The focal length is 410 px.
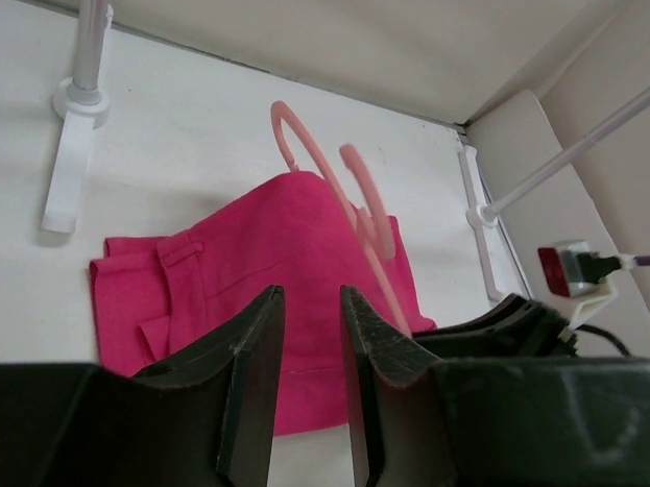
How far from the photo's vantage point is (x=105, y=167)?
0.487 metres

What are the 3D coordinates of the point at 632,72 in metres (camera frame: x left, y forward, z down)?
(-0.583, 0.765, -0.324)

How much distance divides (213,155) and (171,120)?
75 millimetres

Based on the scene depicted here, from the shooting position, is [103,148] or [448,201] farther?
[448,201]

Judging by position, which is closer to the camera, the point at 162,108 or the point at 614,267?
the point at 614,267

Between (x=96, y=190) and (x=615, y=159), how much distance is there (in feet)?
2.915

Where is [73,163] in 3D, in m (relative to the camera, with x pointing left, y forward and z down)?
(0.279, 0.452, -0.089)

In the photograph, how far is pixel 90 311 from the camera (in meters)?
0.408

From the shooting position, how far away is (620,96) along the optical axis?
2.568ft

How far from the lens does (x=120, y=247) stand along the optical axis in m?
0.439

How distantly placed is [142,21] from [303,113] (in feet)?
0.914

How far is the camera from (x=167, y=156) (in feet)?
1.757

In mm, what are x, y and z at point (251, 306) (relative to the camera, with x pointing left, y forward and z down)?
(21, 120, 18)

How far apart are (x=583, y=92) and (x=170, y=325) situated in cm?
91.3

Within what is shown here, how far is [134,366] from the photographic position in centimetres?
38.6

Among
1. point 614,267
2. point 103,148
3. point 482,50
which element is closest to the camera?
point 614,267

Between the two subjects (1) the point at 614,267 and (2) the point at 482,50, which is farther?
(2) the point at 482,50

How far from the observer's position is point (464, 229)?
783mm

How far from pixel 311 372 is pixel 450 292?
32.8cm

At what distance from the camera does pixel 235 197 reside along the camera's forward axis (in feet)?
1.832

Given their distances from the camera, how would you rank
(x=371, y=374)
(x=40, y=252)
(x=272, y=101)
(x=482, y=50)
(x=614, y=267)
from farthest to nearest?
(x=482, y=50) > (x=272, y=101) > (x=40, y=252) > (x=614, y=267) > (x=371, y=374)

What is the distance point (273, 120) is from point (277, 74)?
0.499 feet

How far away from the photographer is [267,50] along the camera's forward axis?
0.700 metres
